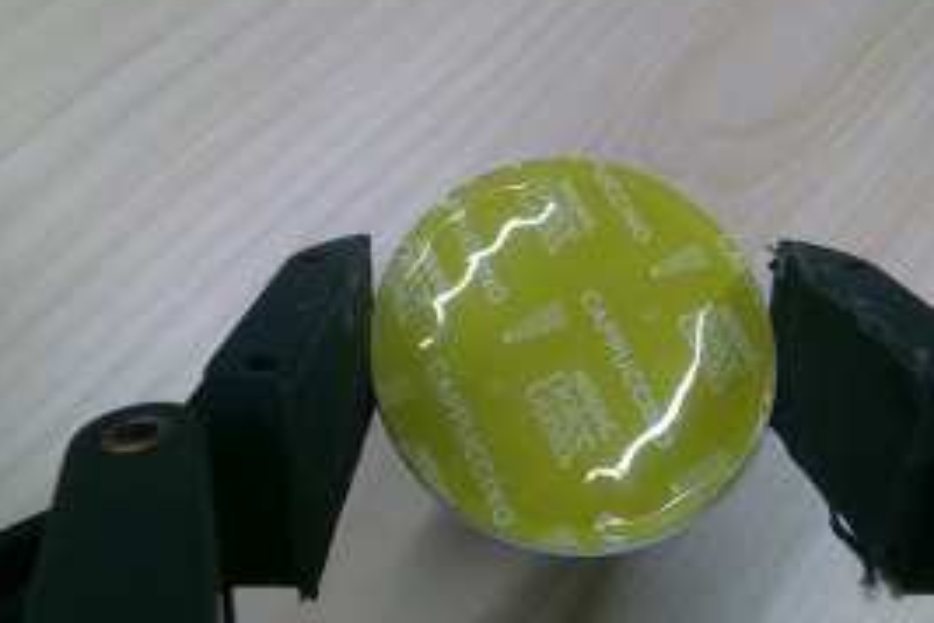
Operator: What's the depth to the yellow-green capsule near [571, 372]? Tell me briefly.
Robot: Approximately 8.4 cm.
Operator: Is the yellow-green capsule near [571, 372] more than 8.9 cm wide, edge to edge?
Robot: no
